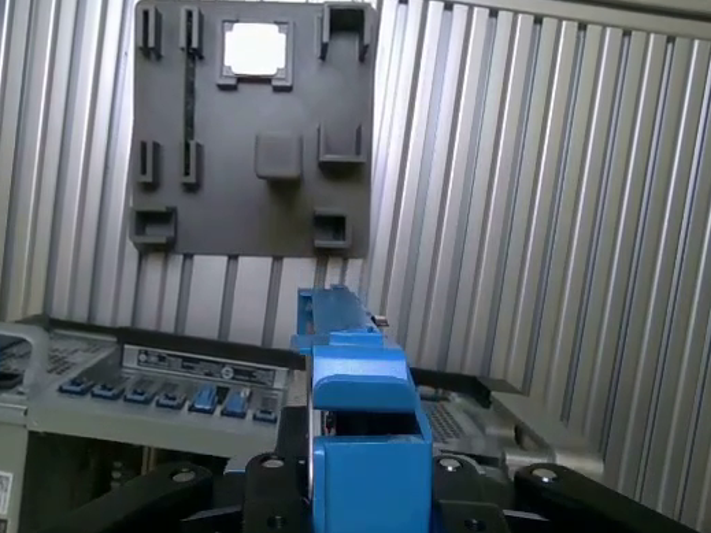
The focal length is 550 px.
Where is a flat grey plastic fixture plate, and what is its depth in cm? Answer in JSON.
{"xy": [233, 208], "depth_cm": 47.6}
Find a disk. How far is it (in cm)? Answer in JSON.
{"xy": [369, 477], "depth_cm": 10.3}
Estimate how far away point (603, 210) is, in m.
0.487
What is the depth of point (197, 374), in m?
0.470
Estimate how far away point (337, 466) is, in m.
0.103
